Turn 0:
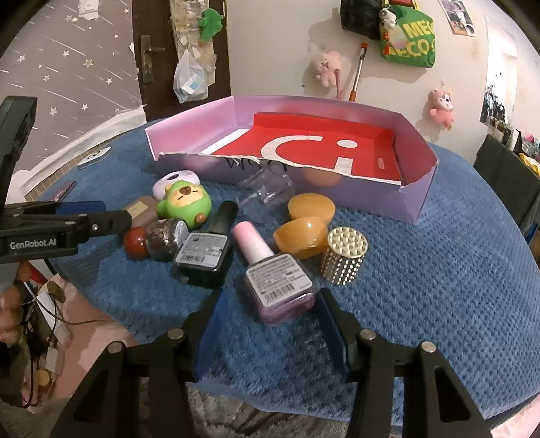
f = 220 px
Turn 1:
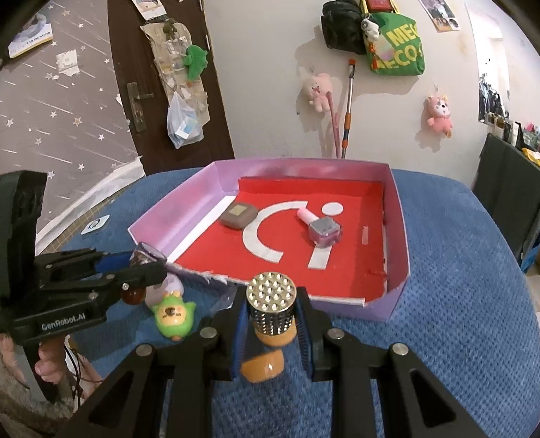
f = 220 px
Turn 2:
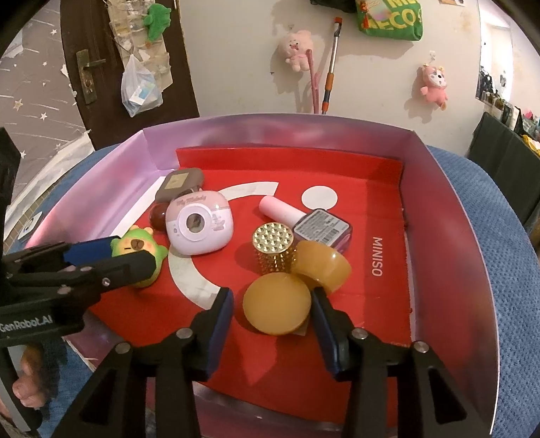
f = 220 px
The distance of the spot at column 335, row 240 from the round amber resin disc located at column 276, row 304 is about 5 cm.
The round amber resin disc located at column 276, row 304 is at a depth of 11 cm.
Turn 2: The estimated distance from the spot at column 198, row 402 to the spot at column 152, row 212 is 16 cm.
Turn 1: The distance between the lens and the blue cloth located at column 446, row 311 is 15 cm.
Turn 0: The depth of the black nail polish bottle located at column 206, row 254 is 13 cm.
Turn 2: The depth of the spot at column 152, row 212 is 18 cm.
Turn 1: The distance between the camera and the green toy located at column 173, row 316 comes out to 17 cm.
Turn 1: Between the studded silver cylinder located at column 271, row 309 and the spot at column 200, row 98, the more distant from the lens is the spot at column 200, row 98.
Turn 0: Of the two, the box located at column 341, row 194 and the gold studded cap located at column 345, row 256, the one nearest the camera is the gold studded cap.
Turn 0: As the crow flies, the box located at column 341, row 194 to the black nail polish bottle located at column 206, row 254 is 12 cm.
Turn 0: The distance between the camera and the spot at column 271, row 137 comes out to 35 cm.
